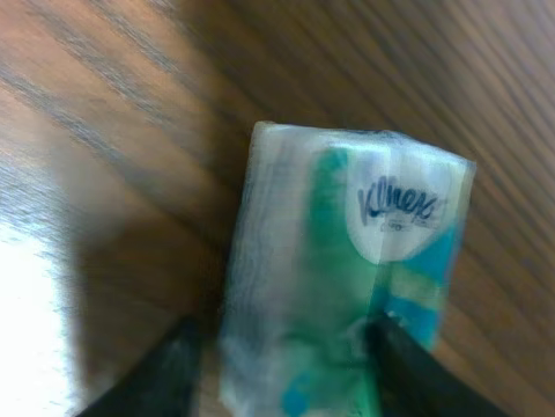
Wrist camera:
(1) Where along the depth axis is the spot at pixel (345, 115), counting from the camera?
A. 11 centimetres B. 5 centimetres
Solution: A
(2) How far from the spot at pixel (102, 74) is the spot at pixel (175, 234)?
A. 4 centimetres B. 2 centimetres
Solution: A
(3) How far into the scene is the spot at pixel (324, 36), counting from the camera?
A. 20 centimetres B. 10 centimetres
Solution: B
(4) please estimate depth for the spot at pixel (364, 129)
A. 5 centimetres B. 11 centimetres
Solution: B
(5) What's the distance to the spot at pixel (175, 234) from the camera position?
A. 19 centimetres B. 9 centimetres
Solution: B
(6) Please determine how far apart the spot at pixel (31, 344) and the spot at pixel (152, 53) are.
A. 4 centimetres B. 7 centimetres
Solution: B
